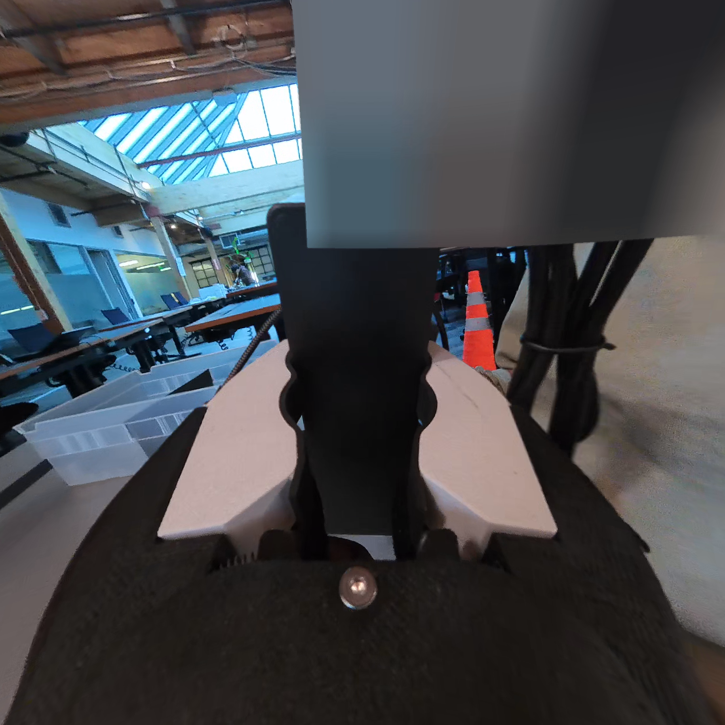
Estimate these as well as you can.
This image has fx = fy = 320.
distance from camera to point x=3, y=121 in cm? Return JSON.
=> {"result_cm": 319.4}
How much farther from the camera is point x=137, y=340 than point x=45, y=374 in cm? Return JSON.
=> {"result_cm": 122.4}
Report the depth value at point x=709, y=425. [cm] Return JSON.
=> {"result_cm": 13.8}
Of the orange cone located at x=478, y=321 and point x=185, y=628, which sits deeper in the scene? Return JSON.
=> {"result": "orange cone located at x=478, y=321"}
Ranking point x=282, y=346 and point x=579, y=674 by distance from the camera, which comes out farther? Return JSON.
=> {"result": "point x=282, y=346"}
